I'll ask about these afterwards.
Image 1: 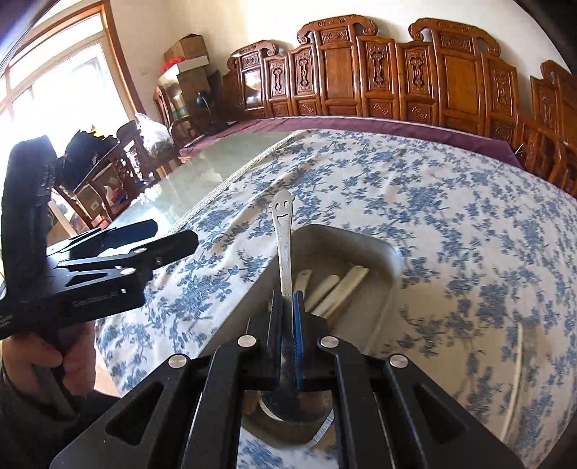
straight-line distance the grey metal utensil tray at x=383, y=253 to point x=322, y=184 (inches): 9.1
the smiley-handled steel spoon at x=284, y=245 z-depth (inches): 5.2
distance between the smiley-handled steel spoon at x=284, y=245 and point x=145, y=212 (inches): 23.1
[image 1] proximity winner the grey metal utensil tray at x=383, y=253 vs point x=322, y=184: grey metal utensil tray at x=383, y=253
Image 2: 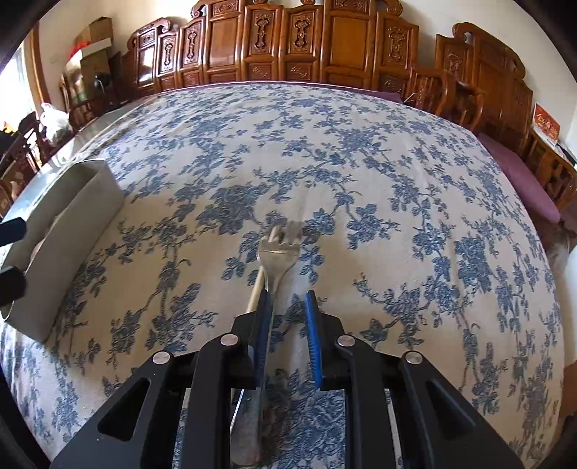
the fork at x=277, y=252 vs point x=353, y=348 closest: point x=353, y=348
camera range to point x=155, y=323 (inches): 5.0
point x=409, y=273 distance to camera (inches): 5.8
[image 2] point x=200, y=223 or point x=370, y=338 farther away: point x=200, y=223
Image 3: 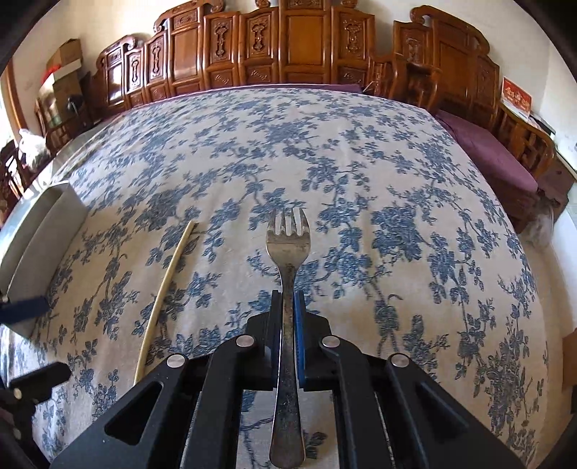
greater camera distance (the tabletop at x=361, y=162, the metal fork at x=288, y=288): tabletop
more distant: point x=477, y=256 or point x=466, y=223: point x=466, y=223
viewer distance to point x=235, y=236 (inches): 6.9
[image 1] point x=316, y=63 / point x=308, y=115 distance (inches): 14.5
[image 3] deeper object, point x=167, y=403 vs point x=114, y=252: point x=114, y=252
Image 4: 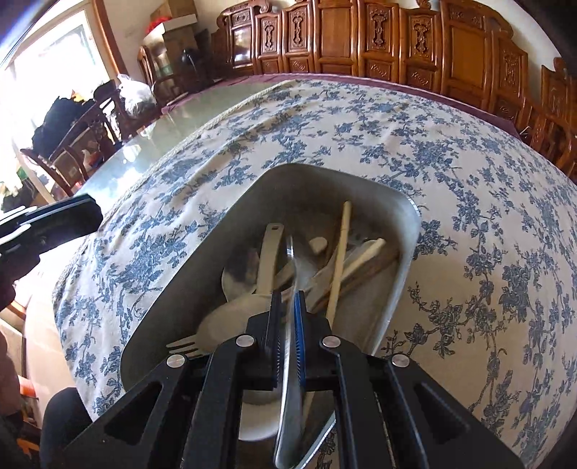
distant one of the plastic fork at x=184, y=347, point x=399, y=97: point x=399, y=97
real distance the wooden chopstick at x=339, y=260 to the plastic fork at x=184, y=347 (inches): 5.1
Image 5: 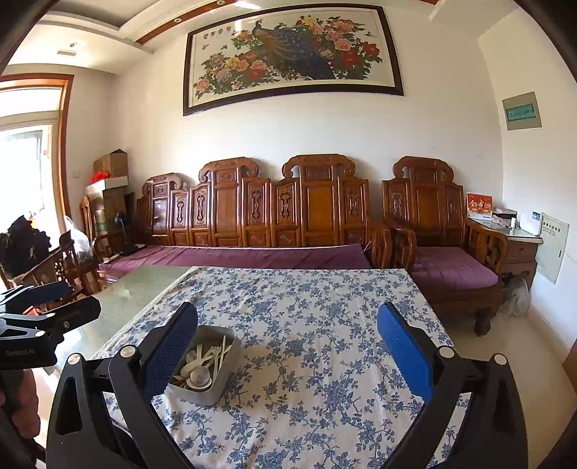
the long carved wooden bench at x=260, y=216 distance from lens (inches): 64.0
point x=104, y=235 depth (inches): 57.7
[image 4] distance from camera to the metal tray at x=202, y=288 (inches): 5.9
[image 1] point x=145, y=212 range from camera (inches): 21.4
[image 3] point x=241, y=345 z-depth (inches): 3.0
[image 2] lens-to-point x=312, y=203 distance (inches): 7.5
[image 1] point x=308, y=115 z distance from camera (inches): 50.4
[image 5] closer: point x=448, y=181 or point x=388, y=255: point x=388, y=255
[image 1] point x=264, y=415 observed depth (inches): 6.4
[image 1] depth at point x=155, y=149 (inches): 56.8
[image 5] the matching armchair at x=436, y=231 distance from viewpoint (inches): 53.8
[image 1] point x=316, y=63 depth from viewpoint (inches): 40.7
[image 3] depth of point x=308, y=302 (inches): 5.6
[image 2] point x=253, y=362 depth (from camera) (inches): 2.8
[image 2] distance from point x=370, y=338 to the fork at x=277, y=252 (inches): 3.3
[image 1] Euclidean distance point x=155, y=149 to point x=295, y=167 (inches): 61.3
